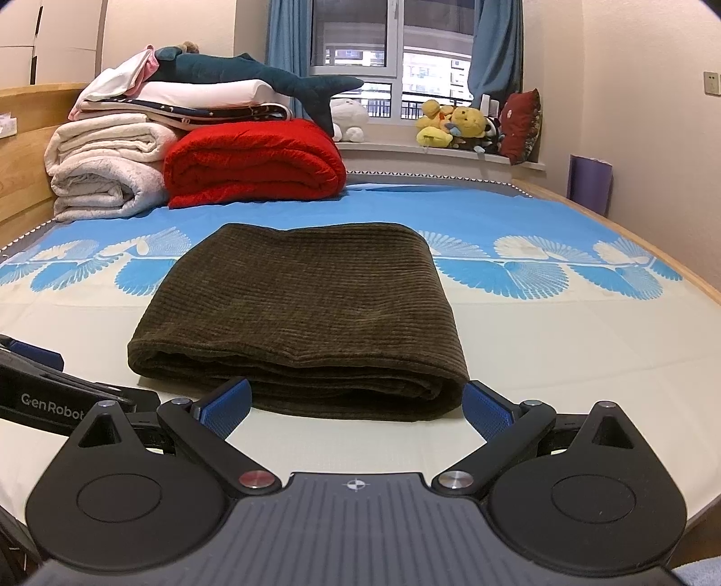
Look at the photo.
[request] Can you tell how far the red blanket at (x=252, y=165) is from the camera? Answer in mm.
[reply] 908 millimetres
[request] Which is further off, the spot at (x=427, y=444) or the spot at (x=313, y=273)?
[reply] the spot at (x=313, y=273)
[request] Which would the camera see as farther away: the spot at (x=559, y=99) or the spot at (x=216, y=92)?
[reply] the spot at (x=559, y=99)
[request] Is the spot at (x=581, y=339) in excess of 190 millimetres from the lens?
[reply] yes
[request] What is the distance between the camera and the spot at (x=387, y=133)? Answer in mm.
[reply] 1478 millimetres
